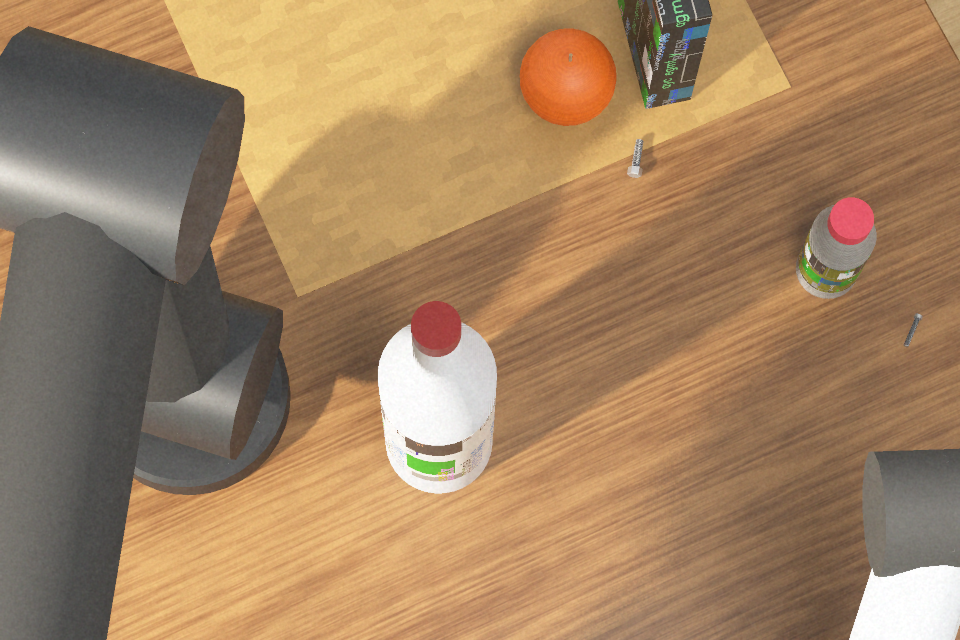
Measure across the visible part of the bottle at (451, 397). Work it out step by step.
True size ~ 7.3 cm
Opposite edges: (380, 397), (495, 397)
Apparent size = 495 - 380 = 115 px
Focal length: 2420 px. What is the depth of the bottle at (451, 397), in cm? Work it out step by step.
Distance = focal length * true size / apparent size = 2420 * 7.3 / 115 = 153.6 cm
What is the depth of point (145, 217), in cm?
122.2
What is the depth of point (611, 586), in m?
1.692
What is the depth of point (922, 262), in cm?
176.0
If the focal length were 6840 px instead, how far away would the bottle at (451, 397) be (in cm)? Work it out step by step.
Distance = focal length * true size / apparent size = 6840 * 7.3 / 115 = 434.2 cm
